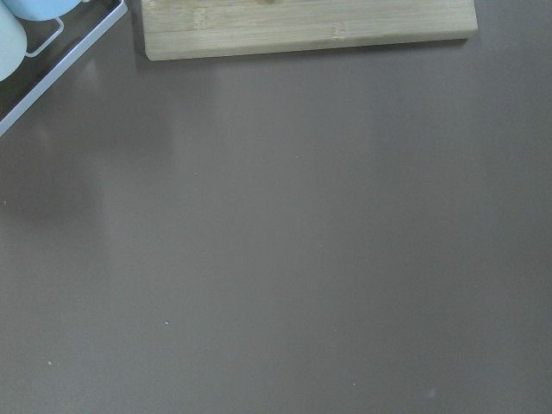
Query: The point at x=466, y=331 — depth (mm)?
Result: 400mm
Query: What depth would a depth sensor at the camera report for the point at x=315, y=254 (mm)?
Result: 391mm
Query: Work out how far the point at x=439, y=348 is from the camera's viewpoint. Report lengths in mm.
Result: 397mm
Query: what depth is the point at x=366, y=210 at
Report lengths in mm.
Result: 398mm
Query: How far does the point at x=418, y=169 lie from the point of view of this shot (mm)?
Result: 405mm
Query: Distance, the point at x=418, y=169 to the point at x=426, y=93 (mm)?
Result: 79mm
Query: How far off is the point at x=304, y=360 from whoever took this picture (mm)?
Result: 385mm
